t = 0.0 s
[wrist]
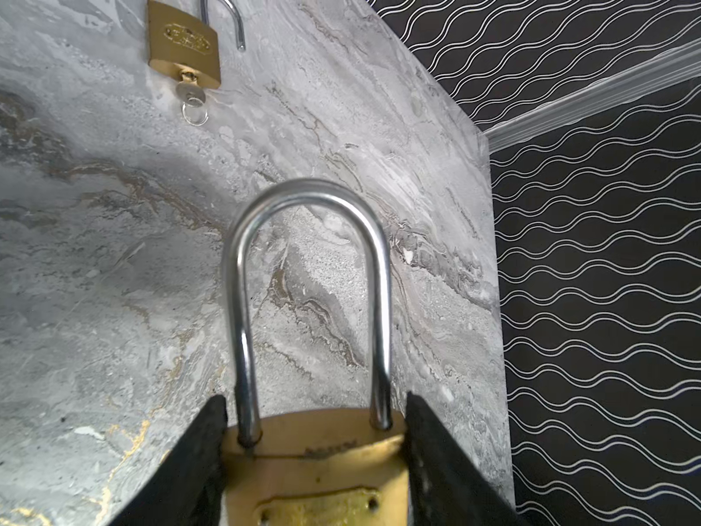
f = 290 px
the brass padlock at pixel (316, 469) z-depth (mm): 69
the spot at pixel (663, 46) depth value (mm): 503
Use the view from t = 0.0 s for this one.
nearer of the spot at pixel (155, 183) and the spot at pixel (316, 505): spot at pixel (316, 505)
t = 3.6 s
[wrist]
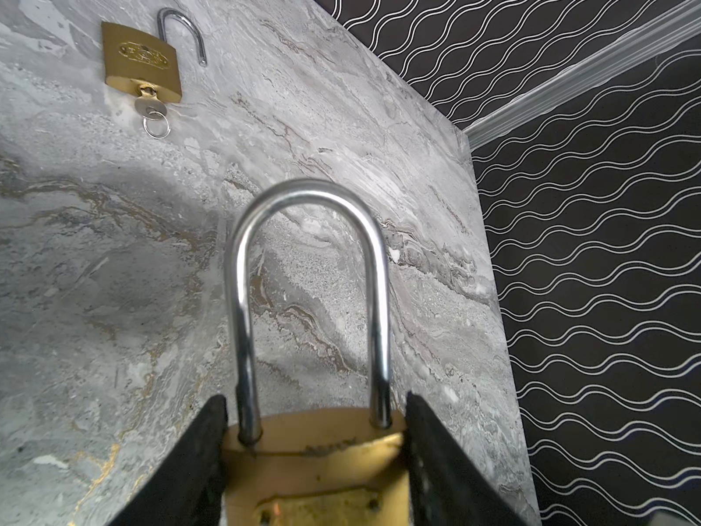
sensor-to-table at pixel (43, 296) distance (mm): 141
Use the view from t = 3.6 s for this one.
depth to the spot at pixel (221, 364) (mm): 202
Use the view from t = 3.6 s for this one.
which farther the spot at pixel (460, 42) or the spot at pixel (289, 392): spot at pixel (460, 42)
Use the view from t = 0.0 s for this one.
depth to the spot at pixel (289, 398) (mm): 237
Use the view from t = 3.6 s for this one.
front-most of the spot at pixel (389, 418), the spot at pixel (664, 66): spot at pixel (389, 418)
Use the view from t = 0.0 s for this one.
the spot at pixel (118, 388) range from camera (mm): 157
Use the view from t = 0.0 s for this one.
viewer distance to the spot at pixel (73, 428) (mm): 142
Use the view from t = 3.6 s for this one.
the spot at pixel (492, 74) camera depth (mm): 567
